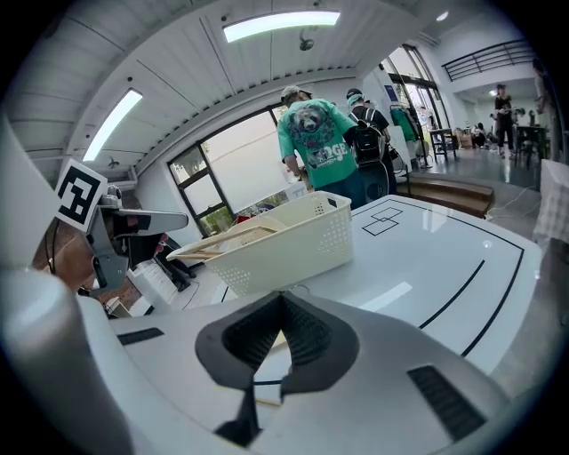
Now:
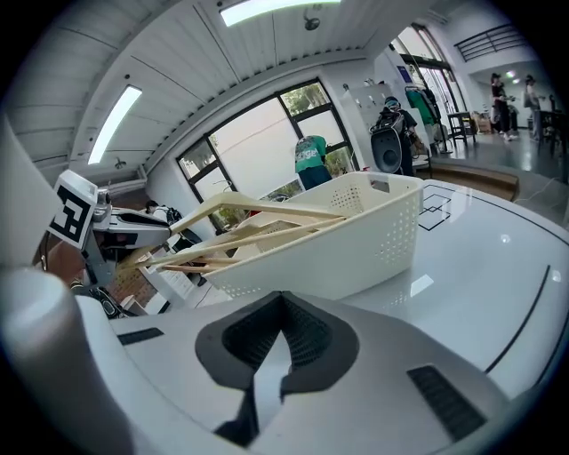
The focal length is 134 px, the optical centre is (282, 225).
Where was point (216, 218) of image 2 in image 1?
[203, 224]
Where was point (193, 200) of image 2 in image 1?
[181, 205]
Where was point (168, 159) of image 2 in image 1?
[159, 163]
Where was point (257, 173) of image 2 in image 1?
[245, 182]
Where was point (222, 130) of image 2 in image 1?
[214, 138]
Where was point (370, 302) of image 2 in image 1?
[319, 285]
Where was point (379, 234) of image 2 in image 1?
[317, 235]
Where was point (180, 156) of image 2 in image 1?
[171, 161]
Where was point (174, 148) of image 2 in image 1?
[166, 153]
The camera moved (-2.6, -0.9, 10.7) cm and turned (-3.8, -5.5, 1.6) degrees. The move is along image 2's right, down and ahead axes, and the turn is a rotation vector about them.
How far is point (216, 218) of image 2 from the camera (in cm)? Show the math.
Match in image 1: (203, 224)
Lens distortion: too large to triangulate
Depth ≈ 313.3 cm
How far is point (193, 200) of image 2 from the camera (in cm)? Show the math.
Match in image 1: (181, 205)
Lens distortion: too large to triangulate
Depth ≈ 278.8 cm
